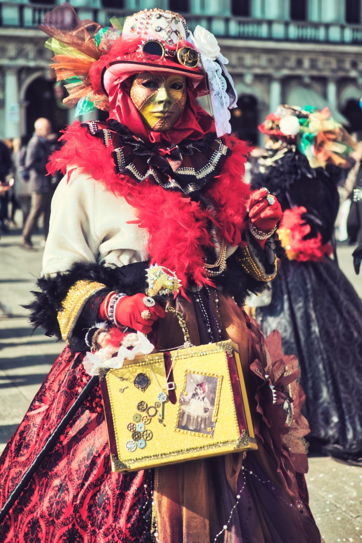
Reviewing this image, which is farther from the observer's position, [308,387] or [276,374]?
[308,387]

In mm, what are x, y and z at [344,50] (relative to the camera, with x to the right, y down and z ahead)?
(5698, -7700, 23328)

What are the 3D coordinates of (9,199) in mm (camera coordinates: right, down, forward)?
(-2558, -1075, 9977)

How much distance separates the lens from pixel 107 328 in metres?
2.04

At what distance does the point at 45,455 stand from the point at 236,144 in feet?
4.11

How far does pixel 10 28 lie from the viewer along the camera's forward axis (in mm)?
19047

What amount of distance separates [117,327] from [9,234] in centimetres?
1037

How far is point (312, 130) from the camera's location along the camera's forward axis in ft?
13.2

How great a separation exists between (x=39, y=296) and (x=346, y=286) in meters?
2.46

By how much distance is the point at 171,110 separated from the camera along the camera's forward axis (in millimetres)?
2209

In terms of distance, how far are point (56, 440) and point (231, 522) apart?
59cm

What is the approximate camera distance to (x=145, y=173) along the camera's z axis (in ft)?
7.13

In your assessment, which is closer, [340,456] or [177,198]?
[177,198]

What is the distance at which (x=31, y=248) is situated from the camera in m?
10.4

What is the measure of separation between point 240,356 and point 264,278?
1.14ft

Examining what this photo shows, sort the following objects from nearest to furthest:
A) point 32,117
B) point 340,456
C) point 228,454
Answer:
point 228,454 → point 340,456 → point 32,117

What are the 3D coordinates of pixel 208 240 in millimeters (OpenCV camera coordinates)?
(92, -104, 2205)

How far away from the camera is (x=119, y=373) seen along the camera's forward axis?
196 centimetres

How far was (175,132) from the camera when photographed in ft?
7.45

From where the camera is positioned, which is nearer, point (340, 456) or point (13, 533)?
point (13, 533)

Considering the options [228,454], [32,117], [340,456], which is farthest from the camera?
[32,117]

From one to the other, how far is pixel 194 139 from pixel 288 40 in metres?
22.0

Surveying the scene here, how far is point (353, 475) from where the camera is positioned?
347cm
